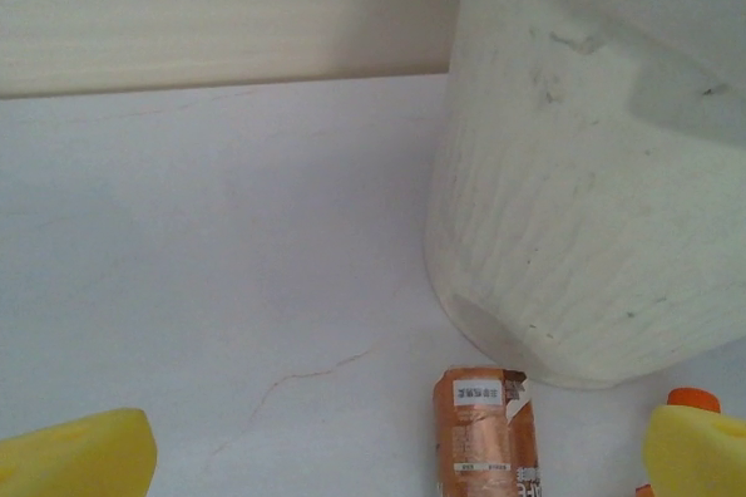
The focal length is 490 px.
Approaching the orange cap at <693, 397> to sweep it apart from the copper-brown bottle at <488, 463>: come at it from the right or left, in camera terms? left
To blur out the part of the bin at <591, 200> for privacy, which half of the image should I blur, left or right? right
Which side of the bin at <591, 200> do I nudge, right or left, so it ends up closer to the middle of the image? right
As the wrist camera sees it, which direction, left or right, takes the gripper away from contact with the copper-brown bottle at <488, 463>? left
